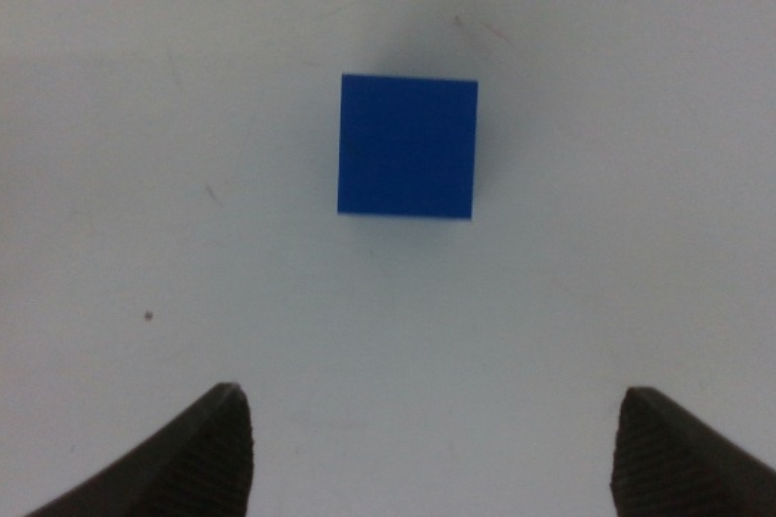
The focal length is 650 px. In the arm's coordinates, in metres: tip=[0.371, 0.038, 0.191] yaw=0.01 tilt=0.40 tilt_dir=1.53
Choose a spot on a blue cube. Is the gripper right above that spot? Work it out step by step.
Blue cube: pixel (407, 137)
Where the gripper would land: (405, 351)
Offset right in the image ≈ -0.001 m
Offset up in the image ≈ 0.083 m
Image right, in the arm's axes = (cos(yaw), sin(yaw)) = (cos(0.01), sin(0.01)) = (1.000, 0.010)
Image up, in the arm's axes = (-sin(yaw), cos(yaw)) = (-0.010, 1.000)
Move = offset right × image right + offset up × image up = -0.001 × (1.000, 0.010) + 0.083 × (-0.010, 1.000) = (-0.002, 0.083) m
Goal = tip + move = (0.371, 0.038) + (-0.002, 0.083) = (0.369, 0.121) m
Distance to move = √((-0.002)² + 0.083²) = 0.083 m
Lined up (within 0.02 m)? 0.083 ≥ 0.02, so no
